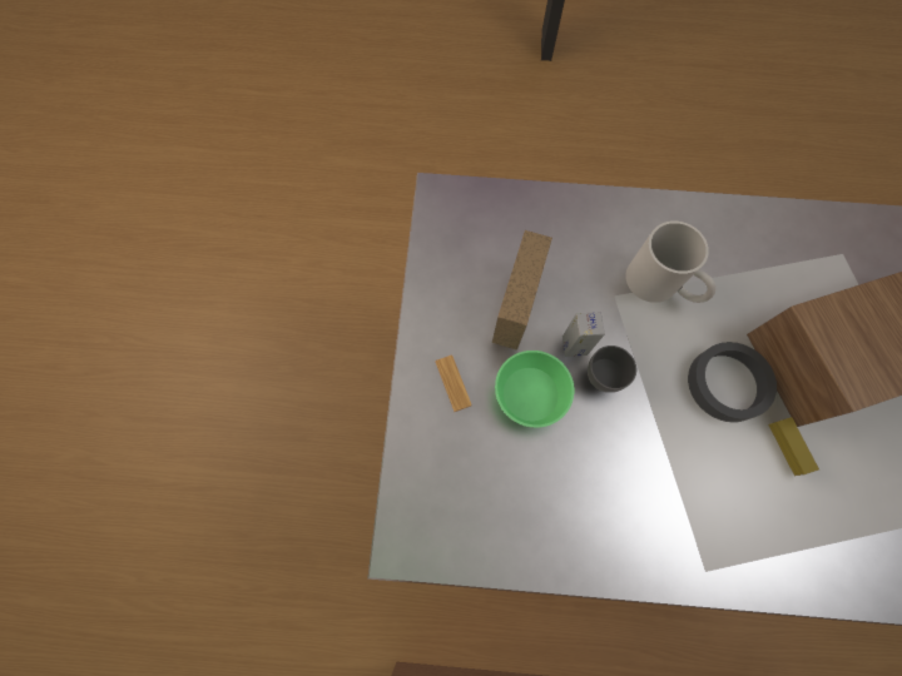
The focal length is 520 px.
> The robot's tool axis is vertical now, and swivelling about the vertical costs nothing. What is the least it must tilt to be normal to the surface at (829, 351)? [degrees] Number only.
0
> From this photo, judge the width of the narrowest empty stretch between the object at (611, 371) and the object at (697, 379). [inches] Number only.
3
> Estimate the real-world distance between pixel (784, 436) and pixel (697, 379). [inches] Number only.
5
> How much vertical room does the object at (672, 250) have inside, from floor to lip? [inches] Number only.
3
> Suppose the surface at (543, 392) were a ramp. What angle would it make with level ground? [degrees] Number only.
0
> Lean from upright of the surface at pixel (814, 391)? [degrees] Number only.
0
